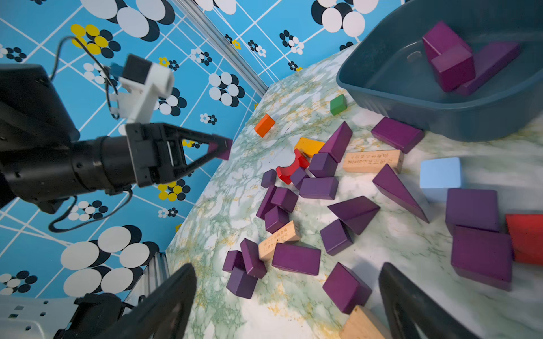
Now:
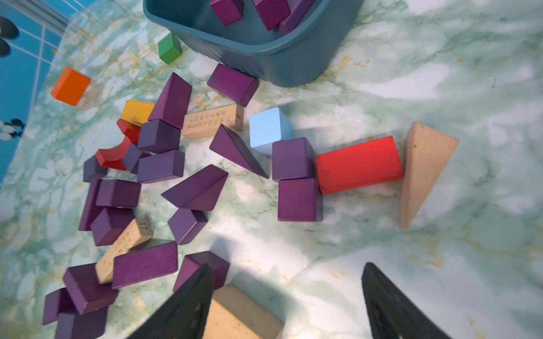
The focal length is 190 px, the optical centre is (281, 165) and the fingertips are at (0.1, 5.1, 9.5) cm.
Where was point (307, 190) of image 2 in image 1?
[500, 246]
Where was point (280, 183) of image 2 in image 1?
[454, 229]
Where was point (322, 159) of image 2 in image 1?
[519, 219]
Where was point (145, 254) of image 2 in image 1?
[296, 250]
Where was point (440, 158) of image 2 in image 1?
out of view
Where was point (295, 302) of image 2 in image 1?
out of view
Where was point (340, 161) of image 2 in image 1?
out of view
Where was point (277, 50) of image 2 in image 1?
[473, 108]
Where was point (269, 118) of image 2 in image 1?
[446, 166]
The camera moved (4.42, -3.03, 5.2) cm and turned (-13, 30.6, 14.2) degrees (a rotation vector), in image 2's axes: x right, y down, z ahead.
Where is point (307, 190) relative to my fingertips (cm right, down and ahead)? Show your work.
In image 1: (500, 246)
Lens distortion: small
Corrected for the turn = (500, 246) rotated by (13, -30.6, -14.2) degrees = (345, 155)
Shift in x = 345 − 307 = 38 px
Pixels from centre = 345 − 281 = 64 px
Depth = (focal length × move right − pixels from centre × move ahead) ÷ shift = (190 × 4.42 − 64 × 5.2) ÷ 38 = (839.8 − 332.8) ÷ 38 = 507 ÷ 38 = 13.3 cm
Right of the camera ≈ 1.8 cm
Down from the camera ≈ 1.6 cm
Offset = (right, down, depth) − fingertips = (1.8, 1.6, 13.3) − (0.1, 5.1, 9.5) = (1.7, -3.5, 3.8) cm
Between the fingers? no
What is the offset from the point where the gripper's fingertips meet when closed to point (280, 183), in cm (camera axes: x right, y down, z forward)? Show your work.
In image 1: (454, 229)
Lens distortion: small
Corrected for the turn = (454, 229) rotated by (13, -30.6, -14.2) degrees = (321, 152)
Shift in x = 321 − 280 = 41 px
Pixels from centre = 321 − 281 = 40 px
Depth = (focal length × move right − pixels from centre × move ahead) ÷ shift = (190 × 4.42 − 40 × 5.2) ÷ 41 = (839.8 − 208) ÷ 41 = 631.8 ÷ 41 = 15.4 cm
Right of the camera ≈ -0.1 cm
Down from the camera ≈ 1.3 cm
Offset = (right, down, depth) − fingertips = (-0.1, 1.3, 15.4) − (0.1, 5.1, 9.5) = (-0.2, -3.8, 5.9) cm
Between the fingers? no
